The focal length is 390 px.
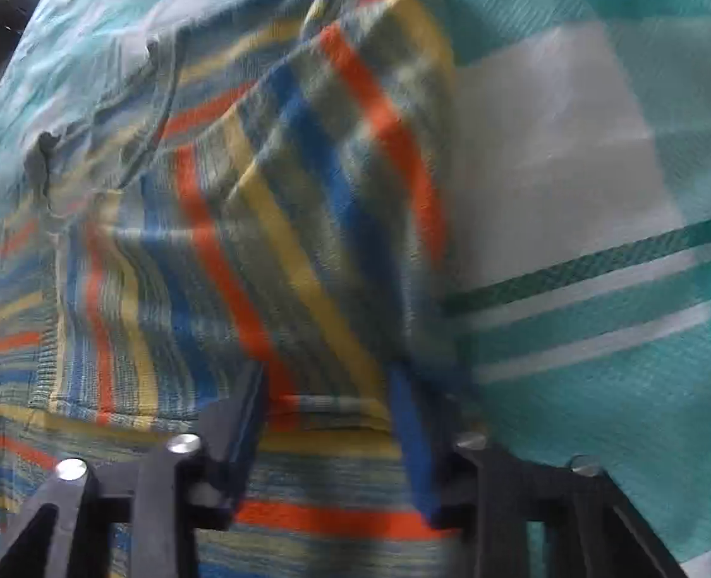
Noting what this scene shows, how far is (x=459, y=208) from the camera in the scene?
0.315ft

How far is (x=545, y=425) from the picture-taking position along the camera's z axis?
80mm

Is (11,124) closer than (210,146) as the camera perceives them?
No

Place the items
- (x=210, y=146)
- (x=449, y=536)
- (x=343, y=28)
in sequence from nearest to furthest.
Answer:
(x=449, y=536), (x=343, y=28), (x=210, y=146)

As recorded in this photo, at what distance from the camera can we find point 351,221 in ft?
0.340

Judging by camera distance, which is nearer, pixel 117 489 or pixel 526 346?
pixel 117 489

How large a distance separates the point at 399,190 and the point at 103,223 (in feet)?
0.464

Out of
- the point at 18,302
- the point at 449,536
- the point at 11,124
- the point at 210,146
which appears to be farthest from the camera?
the point at 11,124

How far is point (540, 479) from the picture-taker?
0.068 metres

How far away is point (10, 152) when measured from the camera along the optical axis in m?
0.265

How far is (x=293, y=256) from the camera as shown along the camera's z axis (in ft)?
0.363

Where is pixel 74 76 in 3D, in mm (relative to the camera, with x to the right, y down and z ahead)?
(-225, -170, 217)

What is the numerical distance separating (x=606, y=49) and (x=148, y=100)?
0.648 feet

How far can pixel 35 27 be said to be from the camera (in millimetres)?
452

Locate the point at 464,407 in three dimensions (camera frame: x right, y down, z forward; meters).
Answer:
(0.028, 0.030, 0.091)

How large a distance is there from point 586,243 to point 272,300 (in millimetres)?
87

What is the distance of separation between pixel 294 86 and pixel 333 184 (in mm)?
41

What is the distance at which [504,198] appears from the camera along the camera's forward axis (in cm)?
9.1

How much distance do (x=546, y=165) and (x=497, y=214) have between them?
0.064ft

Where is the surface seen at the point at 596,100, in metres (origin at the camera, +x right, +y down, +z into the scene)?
(0.069, -0.051, 0.083)

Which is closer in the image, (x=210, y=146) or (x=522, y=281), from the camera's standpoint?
(x=522, y=281)

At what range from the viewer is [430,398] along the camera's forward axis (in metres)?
0.091

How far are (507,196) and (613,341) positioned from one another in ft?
0.147
